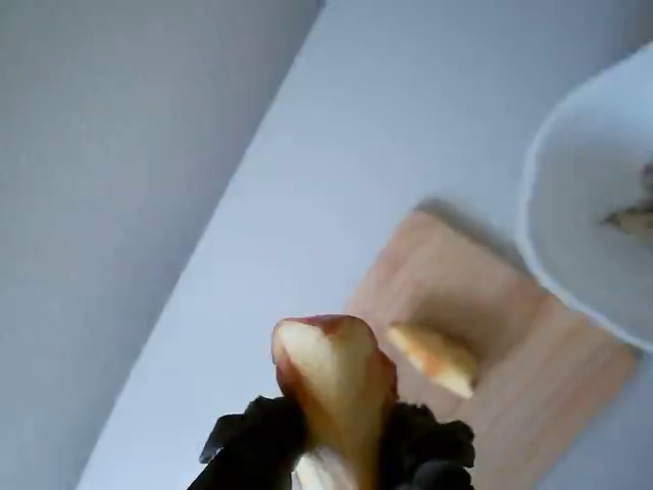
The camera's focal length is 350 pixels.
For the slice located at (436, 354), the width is 0.027 m.
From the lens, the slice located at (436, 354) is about 0.214 m away.
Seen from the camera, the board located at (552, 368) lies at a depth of 0.199 m.
